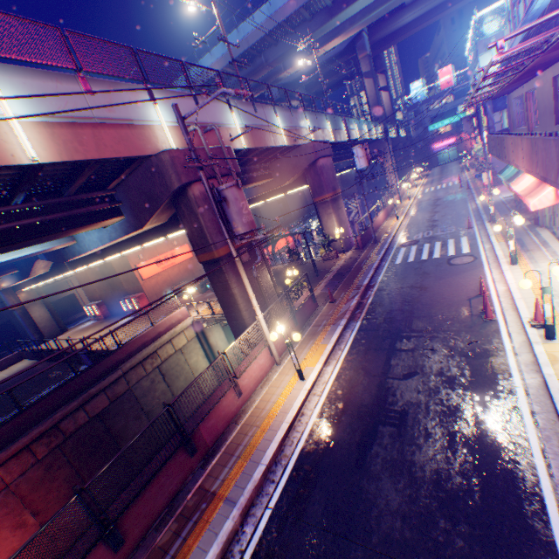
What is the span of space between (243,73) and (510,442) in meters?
48.9

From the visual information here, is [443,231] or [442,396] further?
[443,231]

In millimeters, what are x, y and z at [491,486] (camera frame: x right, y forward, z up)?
(4147, 5473, -4045)

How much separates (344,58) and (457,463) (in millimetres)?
57263

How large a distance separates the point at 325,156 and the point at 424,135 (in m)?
62.7

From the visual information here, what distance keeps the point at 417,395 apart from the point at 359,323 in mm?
4974

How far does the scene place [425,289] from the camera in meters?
13.7

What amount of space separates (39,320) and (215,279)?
29677 millimetres

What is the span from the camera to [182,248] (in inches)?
1216

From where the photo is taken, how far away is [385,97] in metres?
55.9

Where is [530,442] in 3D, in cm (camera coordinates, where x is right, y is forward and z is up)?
(534, 595, -347)

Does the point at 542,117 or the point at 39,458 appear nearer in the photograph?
the point at 542,117

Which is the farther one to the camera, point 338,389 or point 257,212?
point 257,212

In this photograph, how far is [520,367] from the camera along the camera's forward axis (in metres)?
7.74

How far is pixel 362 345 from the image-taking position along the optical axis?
11.2 metres

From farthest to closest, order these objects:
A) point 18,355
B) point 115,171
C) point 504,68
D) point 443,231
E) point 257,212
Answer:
point 257,212
point 18,355
point 443,231
point 115,171
point 504,68

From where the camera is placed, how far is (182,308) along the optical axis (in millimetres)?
20891

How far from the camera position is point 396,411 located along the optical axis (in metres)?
7.79

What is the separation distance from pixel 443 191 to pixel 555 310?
32.3 metres

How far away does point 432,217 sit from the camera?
84.6 feet

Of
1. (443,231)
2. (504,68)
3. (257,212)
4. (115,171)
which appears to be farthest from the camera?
(257,212)

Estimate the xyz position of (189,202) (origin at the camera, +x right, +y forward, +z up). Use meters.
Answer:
(-3.71, 11.46, 3.17)

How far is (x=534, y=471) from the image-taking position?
5.46m
